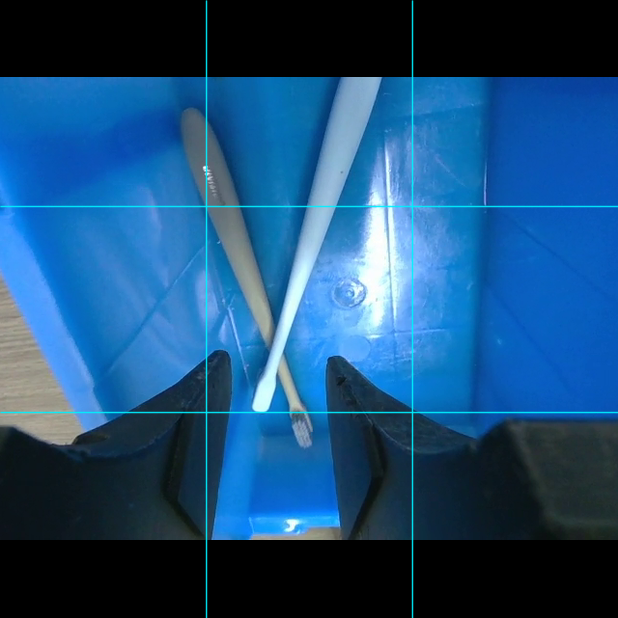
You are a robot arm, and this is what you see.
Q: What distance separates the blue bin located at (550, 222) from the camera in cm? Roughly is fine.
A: 14
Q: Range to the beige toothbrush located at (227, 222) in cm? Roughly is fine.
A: 18
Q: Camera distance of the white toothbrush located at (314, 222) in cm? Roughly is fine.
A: 18
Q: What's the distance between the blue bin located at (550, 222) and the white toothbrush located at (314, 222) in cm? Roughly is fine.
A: 9
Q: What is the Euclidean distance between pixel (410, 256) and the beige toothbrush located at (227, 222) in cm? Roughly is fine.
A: 9
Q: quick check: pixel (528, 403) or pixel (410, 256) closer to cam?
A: pixel (528, 403)
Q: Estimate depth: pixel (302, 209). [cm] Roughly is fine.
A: 19
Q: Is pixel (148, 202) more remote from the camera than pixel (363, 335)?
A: No
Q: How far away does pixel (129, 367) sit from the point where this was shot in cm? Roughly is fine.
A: 12
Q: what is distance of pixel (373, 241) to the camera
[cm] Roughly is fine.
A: 19
